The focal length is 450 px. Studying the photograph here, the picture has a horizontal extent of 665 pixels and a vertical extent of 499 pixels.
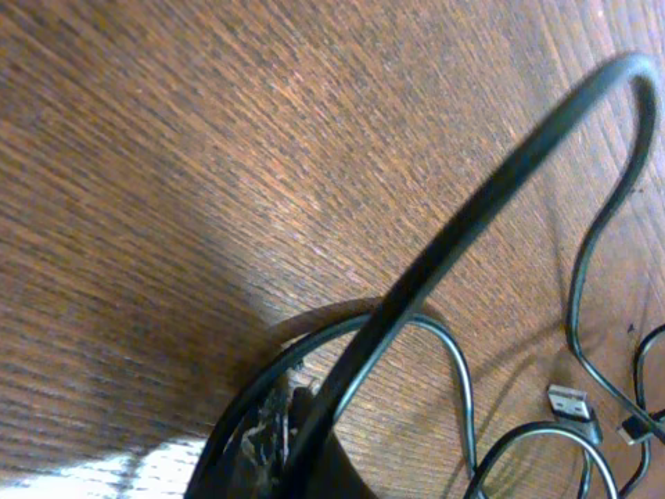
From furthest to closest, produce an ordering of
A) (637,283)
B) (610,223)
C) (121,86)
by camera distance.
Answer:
(637,283), (610,223), (121,86)

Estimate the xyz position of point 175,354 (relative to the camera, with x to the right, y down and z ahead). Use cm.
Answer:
(-2.9, 1.9, 8.0)

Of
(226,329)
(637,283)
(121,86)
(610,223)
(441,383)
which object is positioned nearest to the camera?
(121,86)

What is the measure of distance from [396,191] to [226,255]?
0.138 feet

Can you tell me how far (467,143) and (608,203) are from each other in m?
0.08

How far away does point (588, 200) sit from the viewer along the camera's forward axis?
0.16 m

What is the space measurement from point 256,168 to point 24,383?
5.1 centimetres

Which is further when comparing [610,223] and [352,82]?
[610,223]

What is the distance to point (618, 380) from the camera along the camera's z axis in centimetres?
22.3

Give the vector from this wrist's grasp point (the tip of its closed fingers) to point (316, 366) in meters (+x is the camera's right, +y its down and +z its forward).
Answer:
(0.005, -0.008, 0.007)

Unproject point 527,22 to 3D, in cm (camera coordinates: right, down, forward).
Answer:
(4.7, -5.5, 11.3)

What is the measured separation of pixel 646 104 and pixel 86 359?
0.19 meters

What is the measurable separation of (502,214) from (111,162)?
10.2cm

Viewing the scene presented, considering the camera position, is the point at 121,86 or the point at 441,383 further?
the point at 441,383

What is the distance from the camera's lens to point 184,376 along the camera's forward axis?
0.08 metres

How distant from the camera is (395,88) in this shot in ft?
0.31

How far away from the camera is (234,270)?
83 millimetres

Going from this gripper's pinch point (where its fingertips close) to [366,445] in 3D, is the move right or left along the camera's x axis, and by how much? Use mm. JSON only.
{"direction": "right", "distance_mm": 18}

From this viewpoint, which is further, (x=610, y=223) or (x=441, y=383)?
(x=610, y=223)

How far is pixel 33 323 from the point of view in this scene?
0.06 m

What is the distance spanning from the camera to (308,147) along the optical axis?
3.35 inches

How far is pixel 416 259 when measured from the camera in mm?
110

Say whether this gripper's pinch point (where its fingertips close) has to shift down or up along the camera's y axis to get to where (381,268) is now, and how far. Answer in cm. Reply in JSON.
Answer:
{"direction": "up", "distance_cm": 3.0}

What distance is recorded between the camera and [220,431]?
88 millimetres

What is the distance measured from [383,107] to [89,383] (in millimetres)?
76

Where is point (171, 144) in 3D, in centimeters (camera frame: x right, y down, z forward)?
(-2.6, -1.7, 7.0)

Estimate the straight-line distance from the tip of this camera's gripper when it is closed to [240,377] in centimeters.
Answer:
1.3
